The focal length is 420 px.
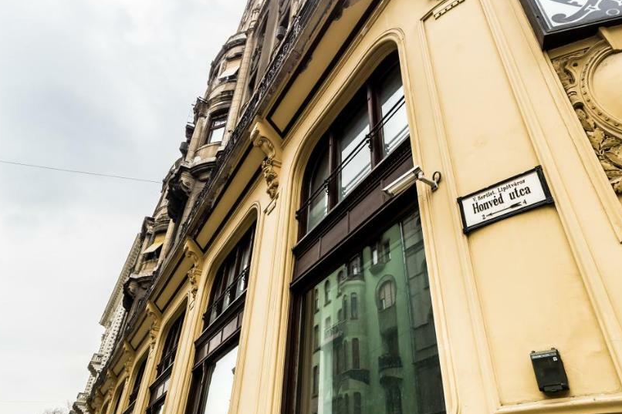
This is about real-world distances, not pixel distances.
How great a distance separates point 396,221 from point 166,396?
955cm

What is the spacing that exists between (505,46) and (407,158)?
5.43ft

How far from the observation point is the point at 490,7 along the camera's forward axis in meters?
4.88

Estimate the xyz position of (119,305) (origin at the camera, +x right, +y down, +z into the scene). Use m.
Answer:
(-24.14, 12.38, 54.00)

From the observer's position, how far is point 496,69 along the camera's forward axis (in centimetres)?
434

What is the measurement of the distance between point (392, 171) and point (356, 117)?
2198mm

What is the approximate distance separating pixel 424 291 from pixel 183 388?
817cm

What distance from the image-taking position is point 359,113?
7.33 m

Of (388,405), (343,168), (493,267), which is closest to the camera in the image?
(493,267)

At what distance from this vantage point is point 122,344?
775 inches

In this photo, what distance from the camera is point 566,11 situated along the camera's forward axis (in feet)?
13.6

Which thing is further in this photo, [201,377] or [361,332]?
[201,377]

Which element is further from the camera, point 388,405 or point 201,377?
point 201,377

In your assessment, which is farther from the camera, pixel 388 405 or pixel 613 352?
pixel 388 405

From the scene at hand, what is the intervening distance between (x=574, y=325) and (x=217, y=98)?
2088 cm

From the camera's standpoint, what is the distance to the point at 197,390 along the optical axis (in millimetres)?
9778

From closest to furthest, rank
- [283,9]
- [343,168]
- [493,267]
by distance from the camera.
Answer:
[493,267] < [343,168] < [283,9]

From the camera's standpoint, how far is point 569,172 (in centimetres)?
332

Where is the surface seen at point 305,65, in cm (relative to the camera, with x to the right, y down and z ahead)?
(-9, -275, 802)

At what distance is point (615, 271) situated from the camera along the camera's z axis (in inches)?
110

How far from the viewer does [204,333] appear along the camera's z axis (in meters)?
10.2

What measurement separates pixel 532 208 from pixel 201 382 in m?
8.42

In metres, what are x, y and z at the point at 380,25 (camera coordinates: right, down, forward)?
(1.16, -3.03, 6.85)
